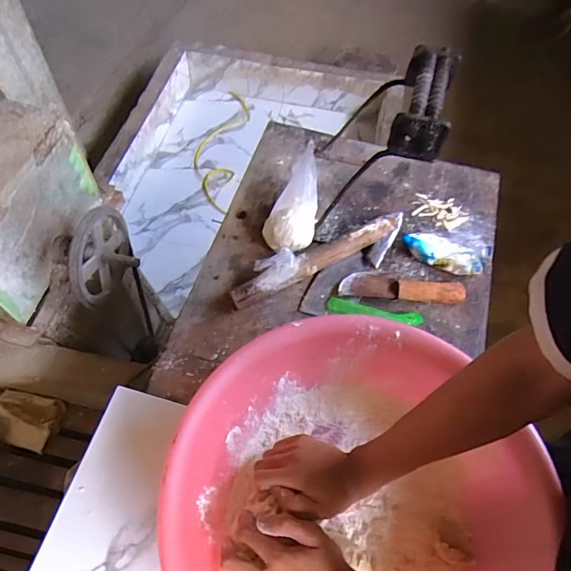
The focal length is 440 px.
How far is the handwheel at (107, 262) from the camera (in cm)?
90.0
